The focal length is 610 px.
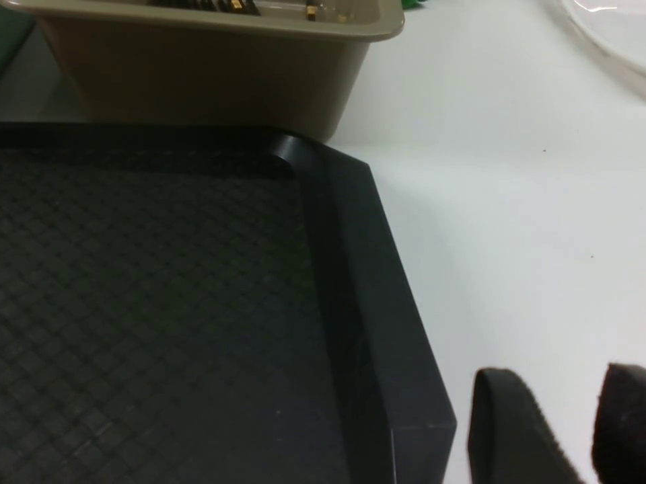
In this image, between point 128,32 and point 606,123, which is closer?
point 128,32

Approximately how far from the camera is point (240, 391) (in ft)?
0.825

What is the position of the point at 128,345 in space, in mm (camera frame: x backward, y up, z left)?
(-265, -45, 84)

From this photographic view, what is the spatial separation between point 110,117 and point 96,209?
9.1 cm

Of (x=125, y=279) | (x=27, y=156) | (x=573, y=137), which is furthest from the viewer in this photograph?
(x=573, y=137)

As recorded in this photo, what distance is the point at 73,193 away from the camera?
13.37 inches

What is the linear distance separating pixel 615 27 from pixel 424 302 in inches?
18.23

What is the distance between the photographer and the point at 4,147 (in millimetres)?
367

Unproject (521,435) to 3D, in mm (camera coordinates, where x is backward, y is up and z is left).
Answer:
(-87, -28, -29)

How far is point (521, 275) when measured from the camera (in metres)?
0.335

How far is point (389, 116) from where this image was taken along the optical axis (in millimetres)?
458

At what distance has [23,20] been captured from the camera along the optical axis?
455 millimetres

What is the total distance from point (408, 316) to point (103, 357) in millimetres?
129

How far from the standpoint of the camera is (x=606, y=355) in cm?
29.6

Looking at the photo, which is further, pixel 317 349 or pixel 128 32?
pixel 128 32

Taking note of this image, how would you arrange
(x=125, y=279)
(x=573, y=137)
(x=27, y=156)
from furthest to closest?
(x=573, y=137), (x=27, y=156), (x=125, y=279)

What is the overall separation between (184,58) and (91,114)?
0.266 ft

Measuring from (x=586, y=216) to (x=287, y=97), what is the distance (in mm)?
201

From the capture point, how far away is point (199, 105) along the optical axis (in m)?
0.385

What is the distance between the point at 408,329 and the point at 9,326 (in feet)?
0.559

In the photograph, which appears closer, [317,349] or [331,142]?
[317,349]

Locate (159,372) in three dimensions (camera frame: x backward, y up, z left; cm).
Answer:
(-25.5, -5.4, 6.8)

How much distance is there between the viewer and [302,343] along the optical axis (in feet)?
0.900
